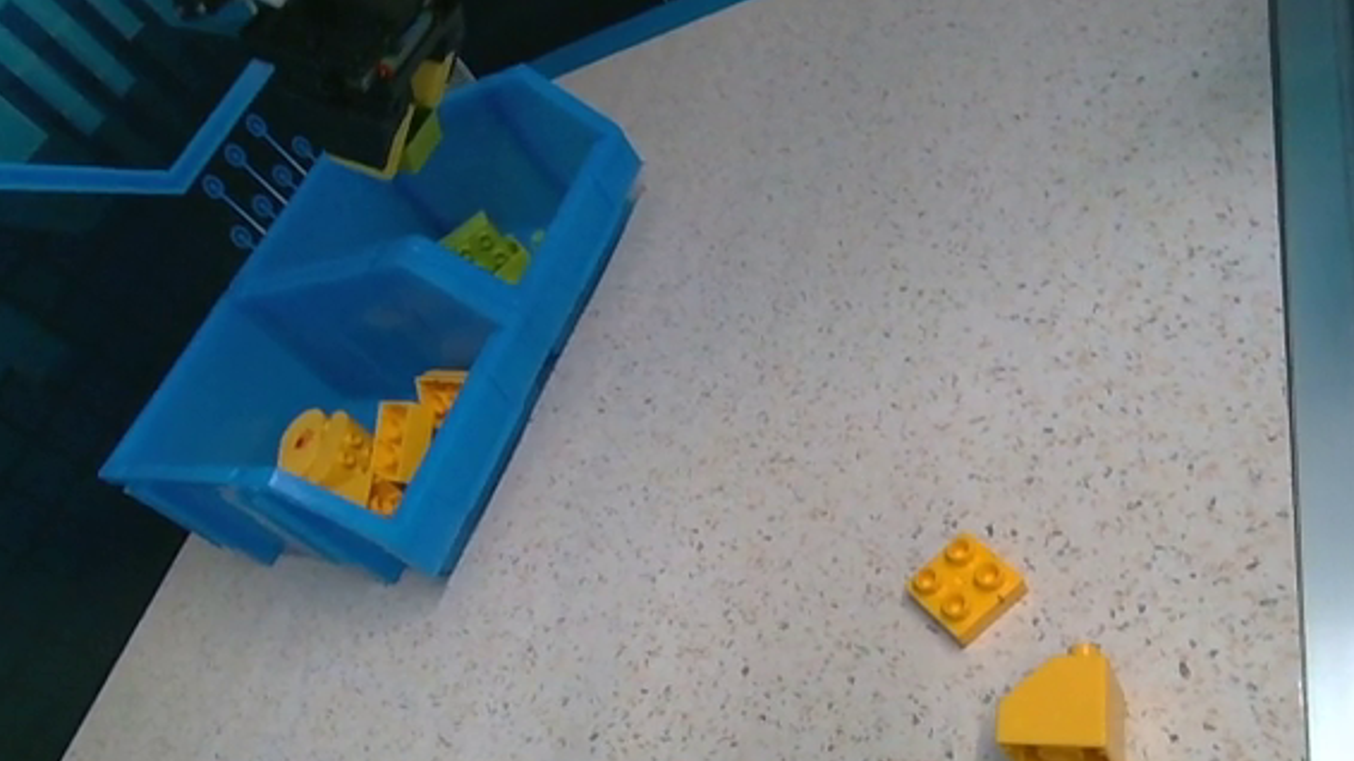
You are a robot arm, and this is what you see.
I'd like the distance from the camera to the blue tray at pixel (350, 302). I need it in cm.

I'd estimate 56cm.

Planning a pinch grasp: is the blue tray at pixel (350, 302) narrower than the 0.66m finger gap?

Yes

